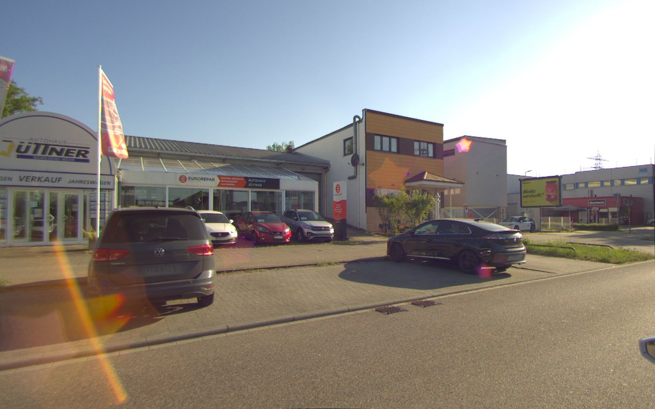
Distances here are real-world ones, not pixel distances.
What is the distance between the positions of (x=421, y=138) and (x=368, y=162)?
19.4 feet

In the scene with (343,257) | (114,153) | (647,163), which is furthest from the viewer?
(647,163)

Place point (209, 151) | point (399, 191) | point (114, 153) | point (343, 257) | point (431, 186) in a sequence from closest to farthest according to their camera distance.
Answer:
1. point (343, 257)
2. point (114, 153)
3. point (399, 191)
4. point (209, 151)
5. point (431, 186)

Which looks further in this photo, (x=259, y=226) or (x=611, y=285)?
(x=259, y=226)

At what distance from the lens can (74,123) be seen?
520 inches

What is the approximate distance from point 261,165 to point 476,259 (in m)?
20.3

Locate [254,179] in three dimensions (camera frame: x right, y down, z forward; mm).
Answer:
(-4355, -1505, 19343)

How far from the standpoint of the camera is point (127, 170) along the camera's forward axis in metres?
16.2

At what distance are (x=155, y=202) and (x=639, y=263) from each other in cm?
2483

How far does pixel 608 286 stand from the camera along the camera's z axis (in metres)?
7.30

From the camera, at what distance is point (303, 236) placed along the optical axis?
16302mm

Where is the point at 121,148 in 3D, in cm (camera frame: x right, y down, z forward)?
(-791, -212, 1272)

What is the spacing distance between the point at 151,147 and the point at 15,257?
12.7 m

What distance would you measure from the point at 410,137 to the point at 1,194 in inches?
941

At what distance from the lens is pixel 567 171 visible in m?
60.7

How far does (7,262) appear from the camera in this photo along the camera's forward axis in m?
9.55

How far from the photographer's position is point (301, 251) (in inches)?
518

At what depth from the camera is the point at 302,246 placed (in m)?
14.8

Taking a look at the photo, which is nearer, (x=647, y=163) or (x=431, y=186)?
(x=431, y=186)

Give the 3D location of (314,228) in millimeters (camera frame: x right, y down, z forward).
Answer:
(-748, 1021, 16529)

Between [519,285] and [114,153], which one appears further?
[114,153]

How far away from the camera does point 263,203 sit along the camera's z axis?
1110 inches

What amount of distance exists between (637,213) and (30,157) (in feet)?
224
